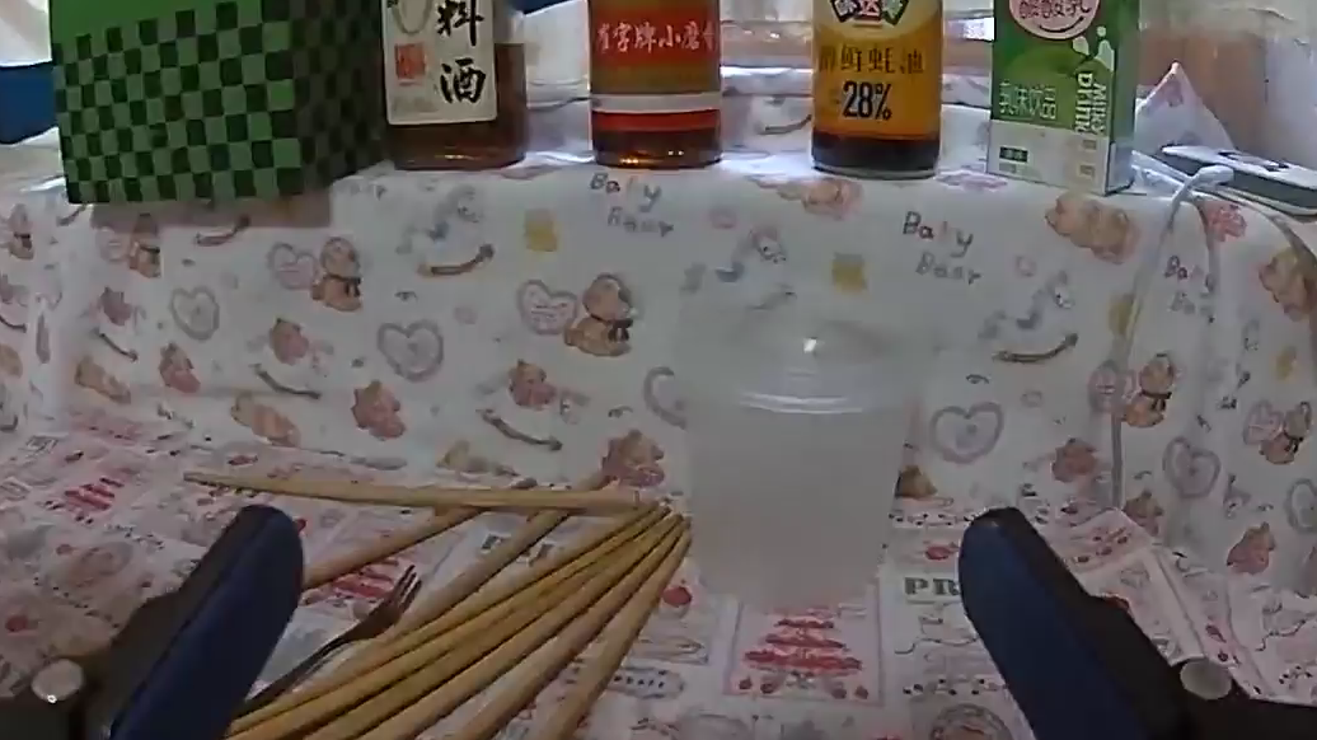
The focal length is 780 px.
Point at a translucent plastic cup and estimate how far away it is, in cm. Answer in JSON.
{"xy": [797, 394], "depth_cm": 23.7}
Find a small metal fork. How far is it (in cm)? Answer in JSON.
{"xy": [401, 595], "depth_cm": 27.6}
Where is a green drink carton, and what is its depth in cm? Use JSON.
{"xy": [1065, 10], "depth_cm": 29.0}
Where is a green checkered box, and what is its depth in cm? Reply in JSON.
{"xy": [218, 68], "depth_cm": 31.2}
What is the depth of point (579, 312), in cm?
34.3
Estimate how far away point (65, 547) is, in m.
0.277
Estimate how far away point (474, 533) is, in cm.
32.3
